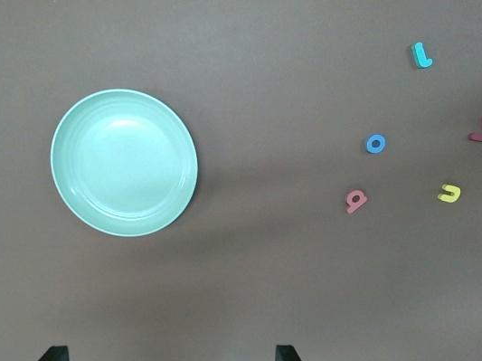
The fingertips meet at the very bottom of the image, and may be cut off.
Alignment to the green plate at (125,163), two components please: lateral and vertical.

left: 3.4 inches, then up: 4.5 inches

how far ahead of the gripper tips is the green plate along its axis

13.1 inches

